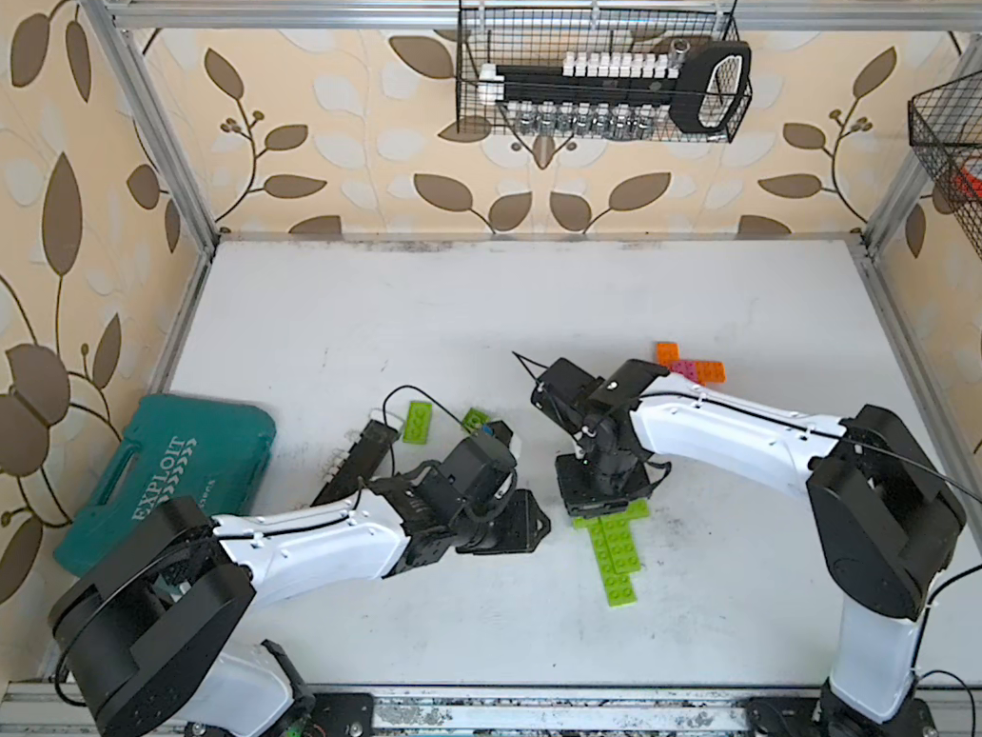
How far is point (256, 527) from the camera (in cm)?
50.9
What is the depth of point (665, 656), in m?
0.817
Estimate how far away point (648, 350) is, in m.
1.065
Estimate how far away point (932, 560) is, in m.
0.496
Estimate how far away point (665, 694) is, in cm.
78.4
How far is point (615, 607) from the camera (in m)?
0.843
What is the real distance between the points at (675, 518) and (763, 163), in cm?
59.3
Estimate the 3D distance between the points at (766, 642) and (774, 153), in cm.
72.0
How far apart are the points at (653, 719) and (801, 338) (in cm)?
60.4
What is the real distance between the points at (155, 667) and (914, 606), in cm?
49.9
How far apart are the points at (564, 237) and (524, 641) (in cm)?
67.9
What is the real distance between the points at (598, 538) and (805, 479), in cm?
43.1
